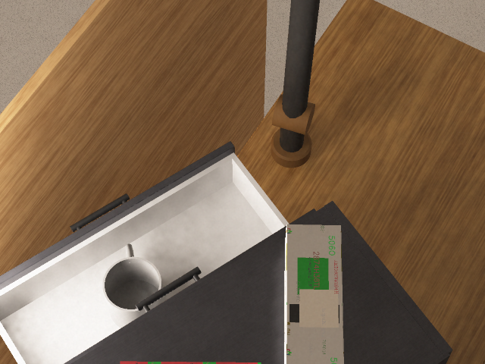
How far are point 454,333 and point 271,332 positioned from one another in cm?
60.3

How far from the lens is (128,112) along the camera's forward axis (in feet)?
6.88

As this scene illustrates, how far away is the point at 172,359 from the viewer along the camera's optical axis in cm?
142.7

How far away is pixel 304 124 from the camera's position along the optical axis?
196.8 centimetres

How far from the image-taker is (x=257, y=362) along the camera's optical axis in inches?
56.08

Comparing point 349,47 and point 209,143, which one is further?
point 209,143

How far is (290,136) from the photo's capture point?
2024 millimetres

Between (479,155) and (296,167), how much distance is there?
1.144 ft

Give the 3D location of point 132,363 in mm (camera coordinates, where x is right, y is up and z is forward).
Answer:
(-139, -230, 1405)

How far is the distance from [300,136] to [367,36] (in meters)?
0.33

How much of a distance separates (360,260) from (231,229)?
1.069 ft

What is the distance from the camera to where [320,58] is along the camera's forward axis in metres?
2.22

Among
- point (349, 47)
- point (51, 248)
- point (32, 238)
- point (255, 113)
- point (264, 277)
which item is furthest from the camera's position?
point (255, 113)

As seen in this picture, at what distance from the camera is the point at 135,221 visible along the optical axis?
1.71m

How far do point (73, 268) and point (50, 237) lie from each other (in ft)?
1.19

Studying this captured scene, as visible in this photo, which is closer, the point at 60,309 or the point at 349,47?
the point at 60,309

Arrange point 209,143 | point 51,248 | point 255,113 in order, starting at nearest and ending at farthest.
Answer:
point 51,248
point 209,143
point 255,113

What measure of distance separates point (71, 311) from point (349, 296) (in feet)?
1.53

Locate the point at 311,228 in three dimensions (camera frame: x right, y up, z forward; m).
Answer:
(0.090, -0.060, 1.438)

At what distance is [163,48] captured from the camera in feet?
6.89

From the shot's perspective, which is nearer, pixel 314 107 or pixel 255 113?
pixel 314 107

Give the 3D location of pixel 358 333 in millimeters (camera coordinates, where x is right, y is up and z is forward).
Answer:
(151, -196, 1443)

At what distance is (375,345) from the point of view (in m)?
1.44
